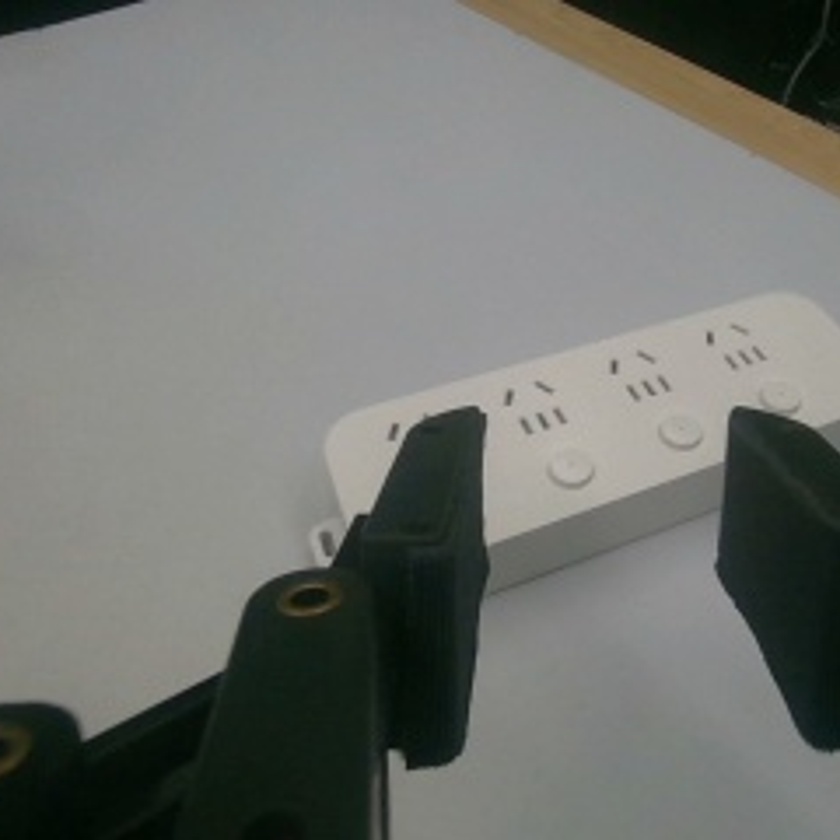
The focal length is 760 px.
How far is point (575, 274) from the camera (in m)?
0.365
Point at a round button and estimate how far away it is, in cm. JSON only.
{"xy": [568, 467], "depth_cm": 24.9}
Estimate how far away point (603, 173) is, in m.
0.422
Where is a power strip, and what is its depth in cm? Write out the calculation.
Location: (607, 435)
Edge pixels: (585, 348), (639, 537)
Span in the image = √((639 − 585)² + (537 − 348)²) = 197 px
Real span ≈ 7.2 cm
Distance from the camera = focal length × real span ÷ span in the image = 760 × 7.2 ÷ 197 = 27.8 cm
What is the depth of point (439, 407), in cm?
26.4
